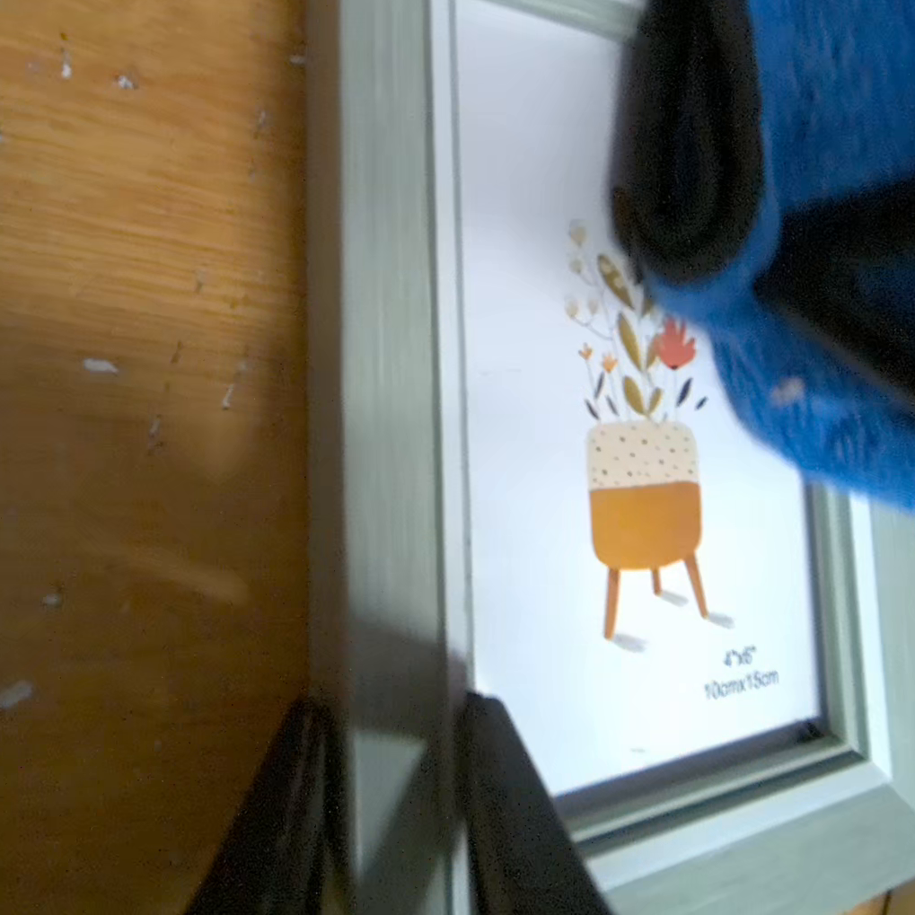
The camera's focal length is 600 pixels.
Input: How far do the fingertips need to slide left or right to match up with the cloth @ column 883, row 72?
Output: Right by 0.091 metres.
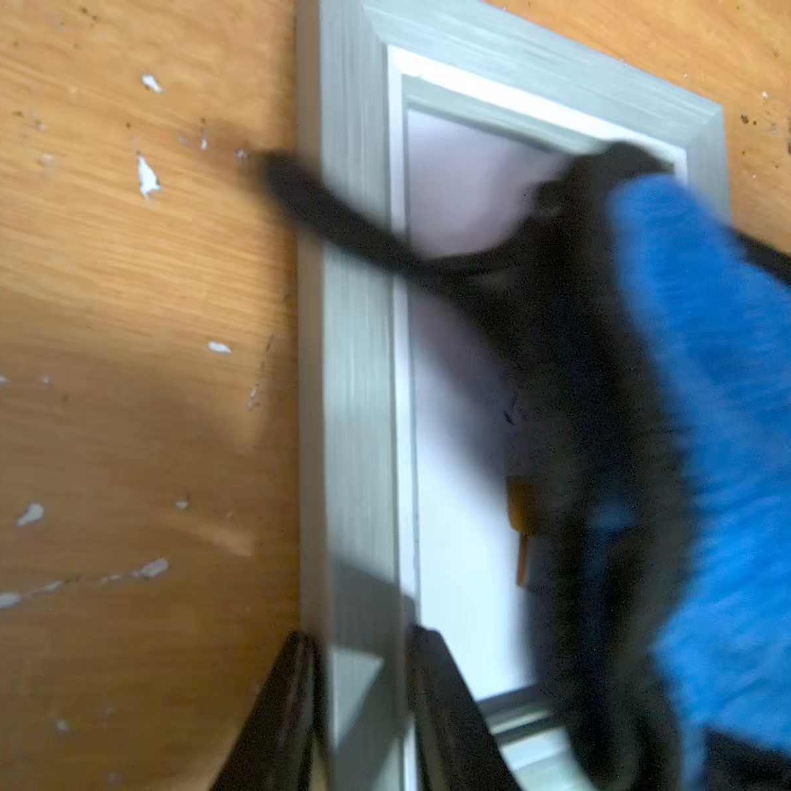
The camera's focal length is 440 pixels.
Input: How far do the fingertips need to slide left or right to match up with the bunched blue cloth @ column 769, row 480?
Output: Right by 0.088 metres.
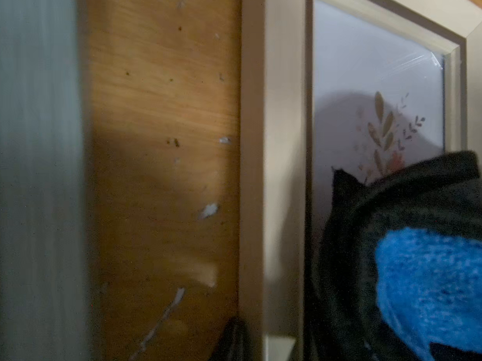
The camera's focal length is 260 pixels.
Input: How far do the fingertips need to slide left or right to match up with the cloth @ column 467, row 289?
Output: Right by 0.060 metres.
